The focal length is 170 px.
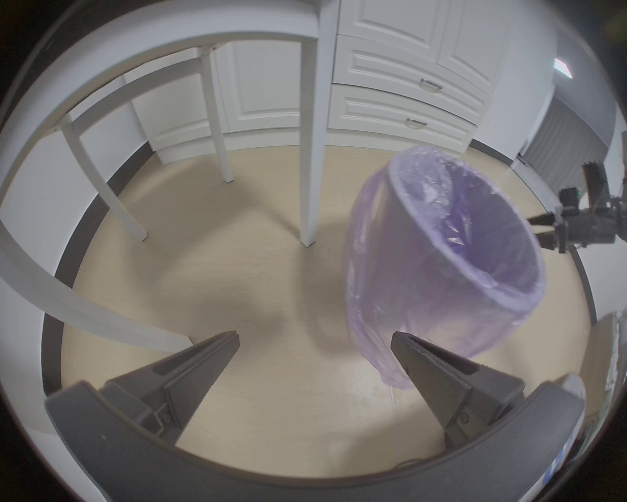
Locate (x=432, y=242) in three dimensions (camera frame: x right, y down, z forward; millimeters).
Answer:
(80, -6, 100)

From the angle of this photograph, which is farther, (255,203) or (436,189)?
(255,203)

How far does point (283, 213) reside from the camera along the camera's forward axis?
434mm

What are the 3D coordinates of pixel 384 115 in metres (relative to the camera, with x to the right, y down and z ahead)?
(0.294, -0.564, 0.551)

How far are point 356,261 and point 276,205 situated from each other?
34.8 cm

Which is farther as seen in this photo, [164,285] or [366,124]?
[366,124]

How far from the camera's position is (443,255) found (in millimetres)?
95

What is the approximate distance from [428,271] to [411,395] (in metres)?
0.290

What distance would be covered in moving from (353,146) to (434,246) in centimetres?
76.6

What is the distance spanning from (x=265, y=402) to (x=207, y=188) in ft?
1.991

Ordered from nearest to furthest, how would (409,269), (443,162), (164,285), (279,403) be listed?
(409,269) < (443,162) < (279,403) < (164,285)

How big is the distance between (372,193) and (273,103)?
0.624 m

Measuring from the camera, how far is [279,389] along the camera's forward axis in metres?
0.230

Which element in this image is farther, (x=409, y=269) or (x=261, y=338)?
(x=261, y=338)

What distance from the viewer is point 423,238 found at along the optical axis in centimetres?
10.5

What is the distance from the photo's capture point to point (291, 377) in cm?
24.2

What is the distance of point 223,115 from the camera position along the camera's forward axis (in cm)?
49.4

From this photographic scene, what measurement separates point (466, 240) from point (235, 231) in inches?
18.54

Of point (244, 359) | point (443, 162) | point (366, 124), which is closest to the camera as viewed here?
point (443, 162)

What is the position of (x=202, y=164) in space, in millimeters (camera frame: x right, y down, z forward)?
(-463, -367, 582)

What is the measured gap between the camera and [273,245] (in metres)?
0.379

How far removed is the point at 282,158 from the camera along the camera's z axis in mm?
601

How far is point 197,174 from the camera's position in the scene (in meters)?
0.539
